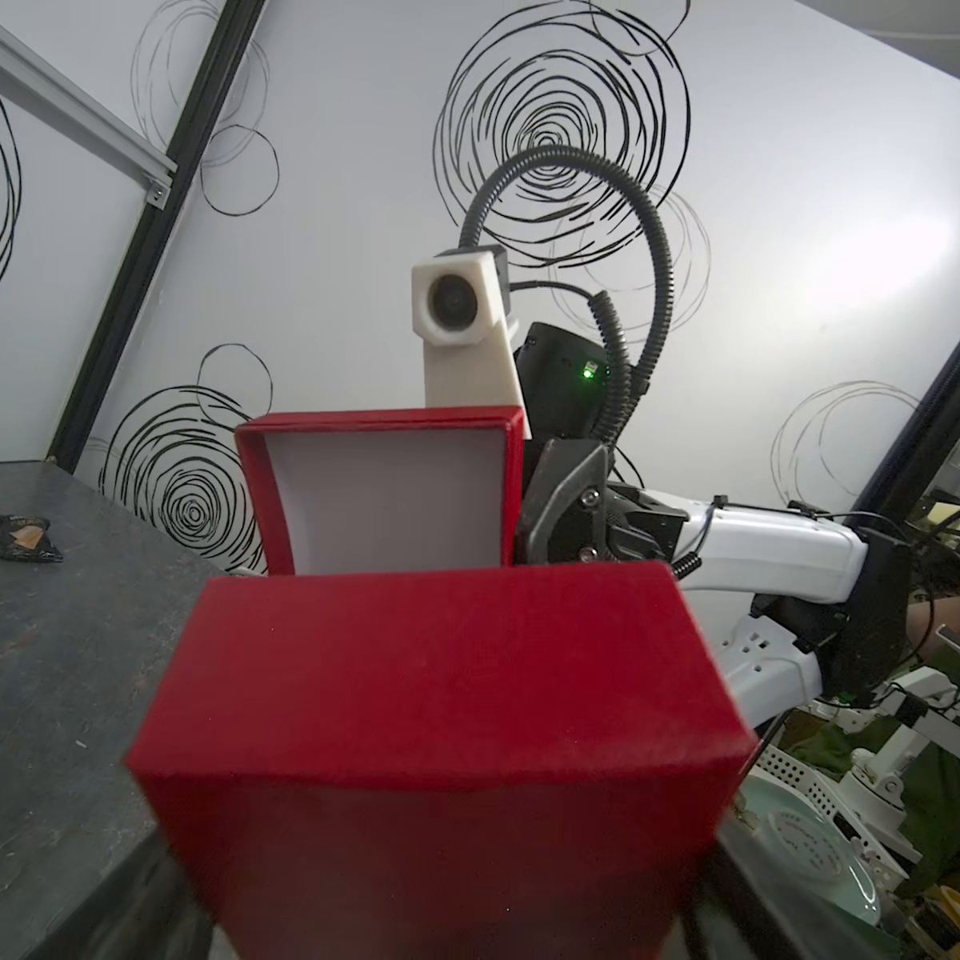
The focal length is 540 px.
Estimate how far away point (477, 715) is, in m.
0.077
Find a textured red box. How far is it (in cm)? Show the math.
Position in the image: (434, 765)
Endpoints: (128, 765), (744, 759)
Apparent size = sqrt((744 - 128)^2 + (765 - 759)^2) = 616 px
Real size ≈ 8.3 cm
Distance from the camera = focal length * real size / apparent size = 540 * 8.3 / 616 = 7.3 cm
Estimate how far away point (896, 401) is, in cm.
66.4
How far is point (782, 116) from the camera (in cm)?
65.7
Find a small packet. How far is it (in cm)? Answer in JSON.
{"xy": [24, 542], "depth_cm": 55.4}
